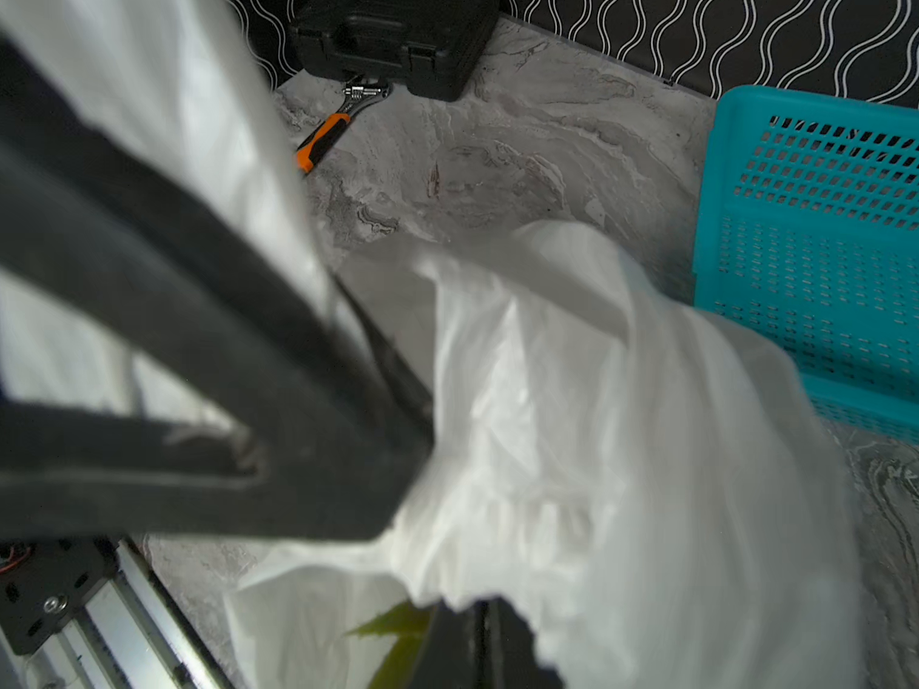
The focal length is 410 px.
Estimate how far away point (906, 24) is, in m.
0.408
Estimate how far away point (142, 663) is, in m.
0.287
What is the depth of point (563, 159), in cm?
48.2
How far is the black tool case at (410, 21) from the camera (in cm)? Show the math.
Actual span ≈ 23.8 cm
Edge pixels: (309, 2), (489, 36)
Apparent span = sqrt((489 - 309)^2 + (36 - 2)^2) = 183 px
Distance = focal length * actual span / apparent span = 410 * 23.8 / 183 = 53.3 cm
